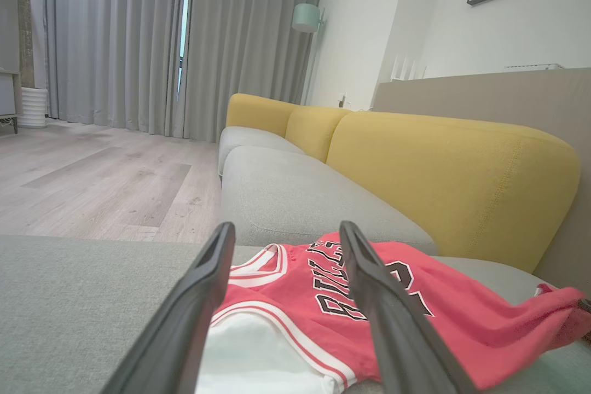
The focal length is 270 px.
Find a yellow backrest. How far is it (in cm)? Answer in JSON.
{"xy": [475, 177], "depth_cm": 70.4}
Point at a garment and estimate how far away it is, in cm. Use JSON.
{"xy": [288, 285], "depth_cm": 29.4}
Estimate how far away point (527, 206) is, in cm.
66.6
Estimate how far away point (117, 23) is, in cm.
276.9
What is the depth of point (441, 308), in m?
0.325
